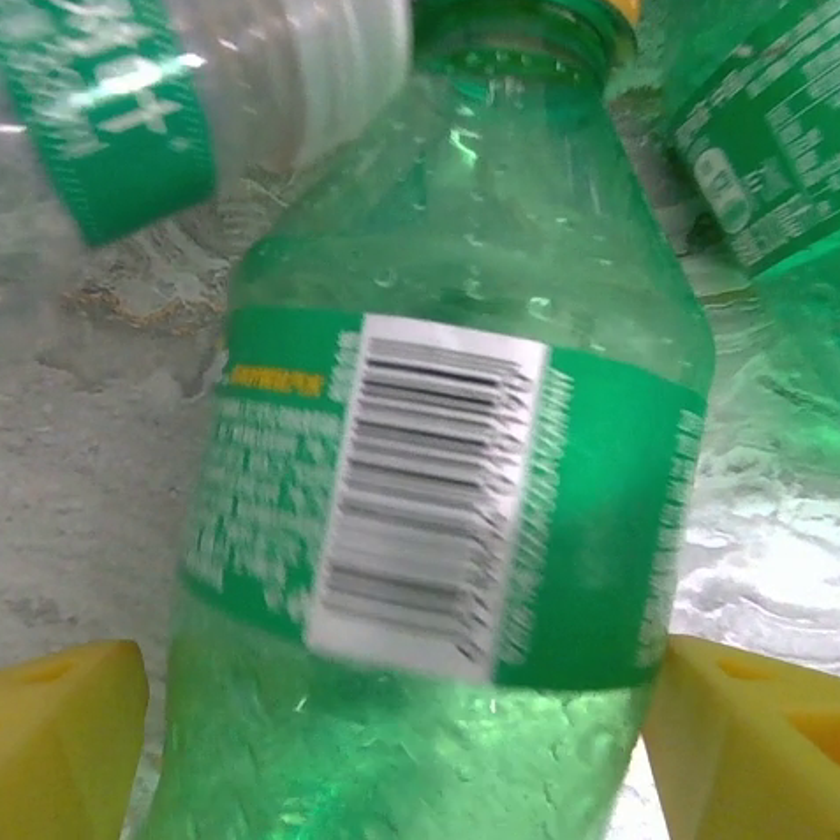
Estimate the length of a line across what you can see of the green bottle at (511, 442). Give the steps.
Physical span ≈ 5.4 cm
Endpoints: (219, 391), (689, 473)
Span in the image = √((689 − 219)² + (473 − 391)²) = 477 px
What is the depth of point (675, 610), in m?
0.135
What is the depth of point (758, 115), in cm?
10.2
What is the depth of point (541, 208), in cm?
7.4
